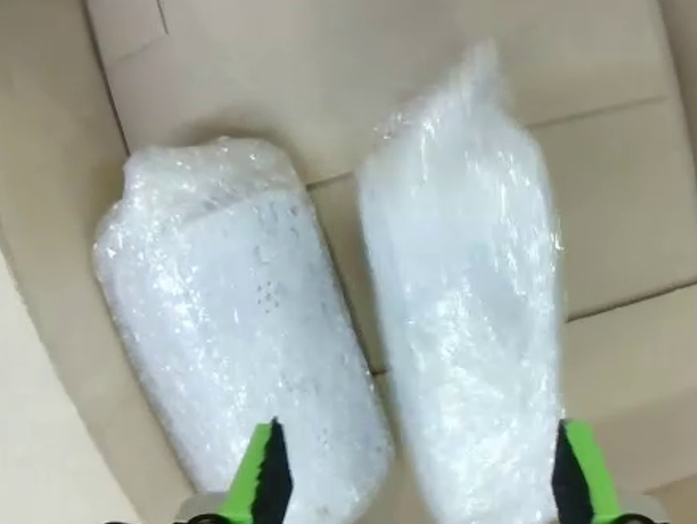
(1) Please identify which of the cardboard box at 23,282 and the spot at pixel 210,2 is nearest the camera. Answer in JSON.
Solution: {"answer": "cardboard box at 23,282"}
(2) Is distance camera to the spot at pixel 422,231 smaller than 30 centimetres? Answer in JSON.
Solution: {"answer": true}
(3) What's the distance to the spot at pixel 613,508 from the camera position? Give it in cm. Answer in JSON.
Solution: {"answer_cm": 10.0}
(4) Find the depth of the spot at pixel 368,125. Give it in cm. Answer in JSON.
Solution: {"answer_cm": 23.8}
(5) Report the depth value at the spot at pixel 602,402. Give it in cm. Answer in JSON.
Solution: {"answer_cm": 26.7}
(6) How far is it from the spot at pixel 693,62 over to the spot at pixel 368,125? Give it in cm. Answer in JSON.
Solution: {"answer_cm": 14.1}
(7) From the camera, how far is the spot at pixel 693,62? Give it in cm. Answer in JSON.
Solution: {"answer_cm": 19.9}
